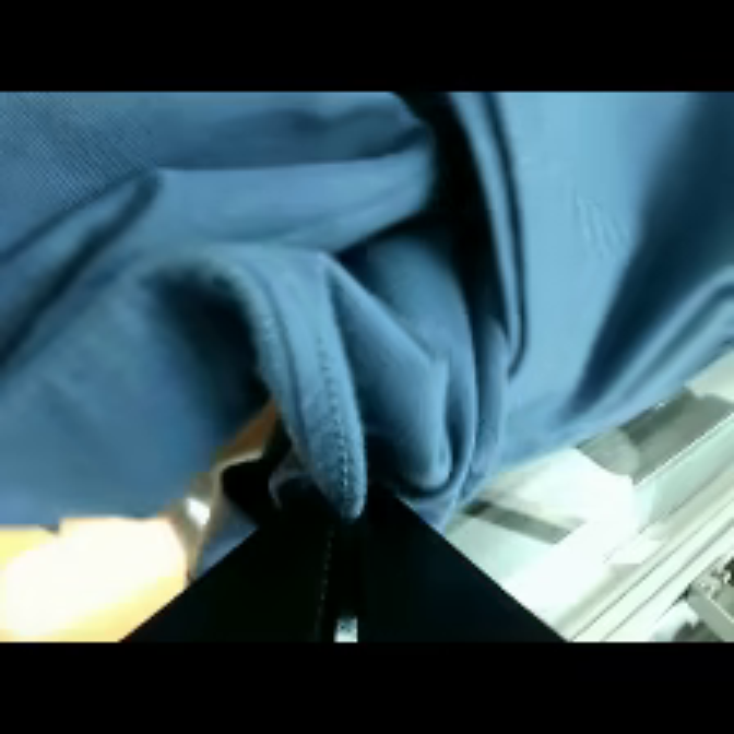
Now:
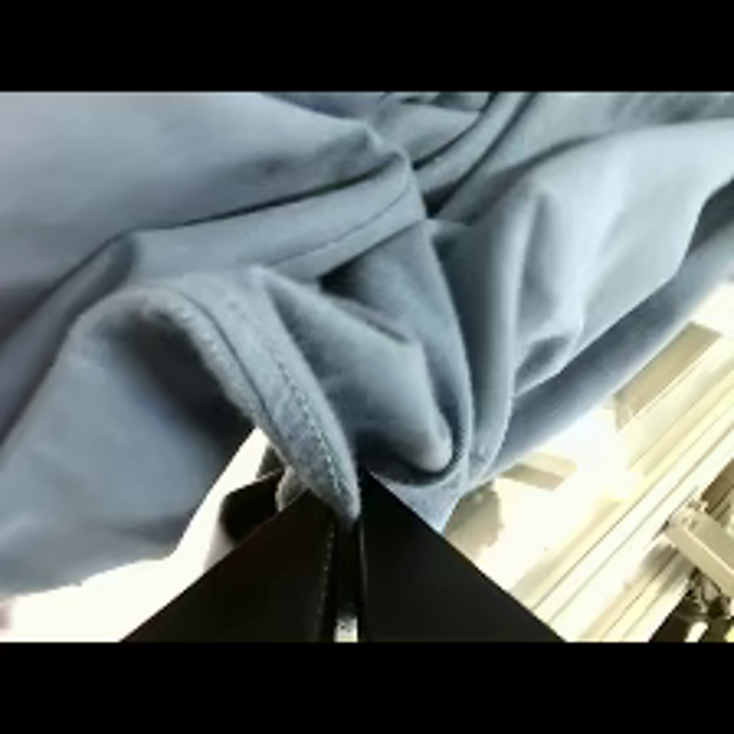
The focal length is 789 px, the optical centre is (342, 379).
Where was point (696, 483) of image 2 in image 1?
[719, 553]
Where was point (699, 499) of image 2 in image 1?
[722, 569]
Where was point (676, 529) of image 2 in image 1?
[699, 597]
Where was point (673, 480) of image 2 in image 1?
[695, 546]
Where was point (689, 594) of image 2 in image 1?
out of view
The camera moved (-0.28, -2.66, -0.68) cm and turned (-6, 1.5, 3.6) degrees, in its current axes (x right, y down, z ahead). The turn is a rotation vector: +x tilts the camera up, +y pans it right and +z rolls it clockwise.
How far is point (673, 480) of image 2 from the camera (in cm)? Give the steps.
Match in image 1: (695, 546)
Lens distortion: small
Corrected for the turn = (695, 546) rotated by (6, -1.5, -3.6) degrees = (672, 439)
Disparity in y = 439 - 480 = -41 px
Pixels from centre = 439 - 379 = 60 px
Depth = (focal length * move down - pixels from centre * move ahead) / disparity = (789 * (-2.66) - 60 * (-0.68)) / (-41) = (-2098.74 - (-40.8)) / (-41) = -2057.94 / (-41) = 50.2 cm
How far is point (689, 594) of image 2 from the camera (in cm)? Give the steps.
Match in image 1: out of view, so can't triangulate
Estimated depth ~ 64.1 cm
